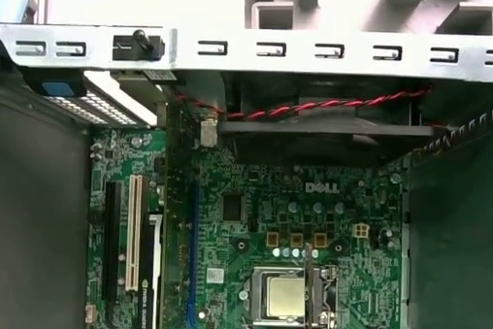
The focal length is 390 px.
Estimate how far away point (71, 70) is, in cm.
14.8
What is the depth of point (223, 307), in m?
0.296
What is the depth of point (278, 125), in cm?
15.7
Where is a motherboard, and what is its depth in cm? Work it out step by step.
Location: (202, 236)
Edges: (88, 265), (399, 285)
Span in the image = √((399 - 88)² + (285 - 265)²) = 312 px
Physical span ≈ 24.1 cm
Distance = focal length × physical span / span in the image = 390 × 24.1 / 312 = 30.1 cm
